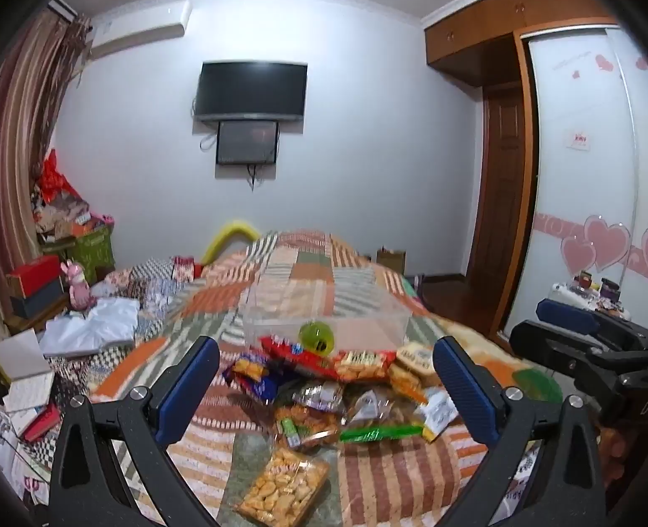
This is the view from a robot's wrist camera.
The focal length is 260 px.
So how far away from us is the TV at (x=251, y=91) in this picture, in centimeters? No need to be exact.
Looks like 135 centimeters.
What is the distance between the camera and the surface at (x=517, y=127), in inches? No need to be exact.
That's 58 inches.
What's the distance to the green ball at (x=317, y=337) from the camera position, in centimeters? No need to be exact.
Looks like 32 centimeters.
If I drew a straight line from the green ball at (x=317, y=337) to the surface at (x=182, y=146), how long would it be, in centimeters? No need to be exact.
roughly 167 centimeters
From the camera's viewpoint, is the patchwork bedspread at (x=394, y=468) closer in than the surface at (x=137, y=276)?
yes
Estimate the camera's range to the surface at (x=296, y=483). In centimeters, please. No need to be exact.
Maybe 15 centimeters.
